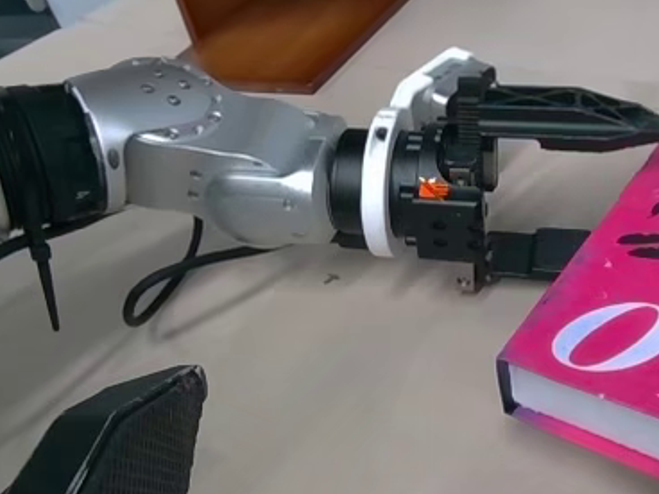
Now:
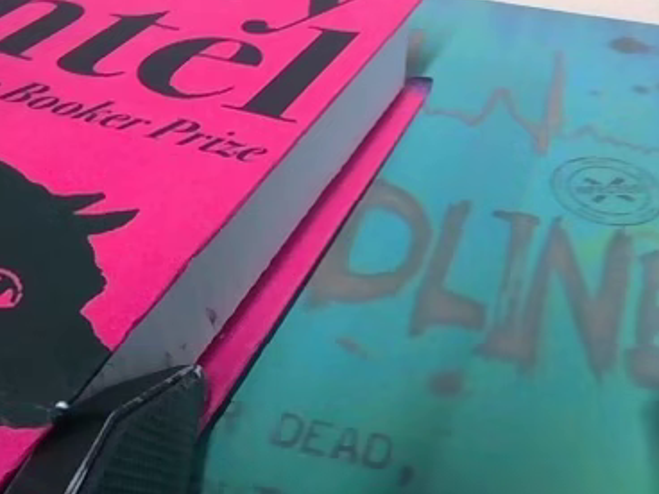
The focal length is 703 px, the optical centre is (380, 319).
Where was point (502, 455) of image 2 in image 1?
out of view
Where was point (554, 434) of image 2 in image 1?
out of view
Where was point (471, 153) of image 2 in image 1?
out of view
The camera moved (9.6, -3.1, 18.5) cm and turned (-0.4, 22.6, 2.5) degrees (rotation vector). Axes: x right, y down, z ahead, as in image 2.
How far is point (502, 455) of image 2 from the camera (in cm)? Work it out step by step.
Match in image 1: out of view, so can't triangulate
Estimated depth ≈ 10.9 cm
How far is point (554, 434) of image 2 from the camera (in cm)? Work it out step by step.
Match in image 1: out of view, so can't triangulate
Estimated depth ≈ 11.2 cm
